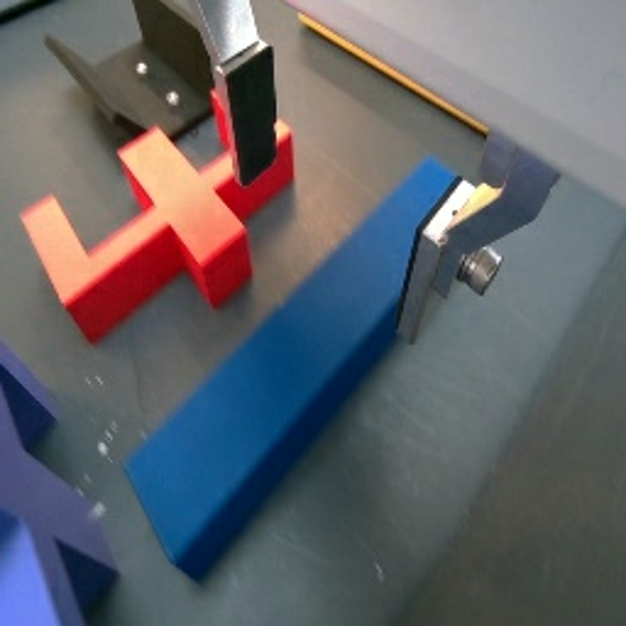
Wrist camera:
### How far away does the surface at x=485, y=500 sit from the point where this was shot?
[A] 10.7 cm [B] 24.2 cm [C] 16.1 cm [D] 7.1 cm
C

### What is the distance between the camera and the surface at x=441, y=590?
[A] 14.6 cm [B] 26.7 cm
A

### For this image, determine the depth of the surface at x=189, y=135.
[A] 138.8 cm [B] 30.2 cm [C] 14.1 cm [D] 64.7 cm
B

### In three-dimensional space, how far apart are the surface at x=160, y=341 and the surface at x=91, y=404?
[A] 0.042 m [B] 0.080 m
A

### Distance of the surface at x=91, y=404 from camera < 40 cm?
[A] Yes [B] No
A

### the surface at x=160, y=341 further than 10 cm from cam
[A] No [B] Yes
B

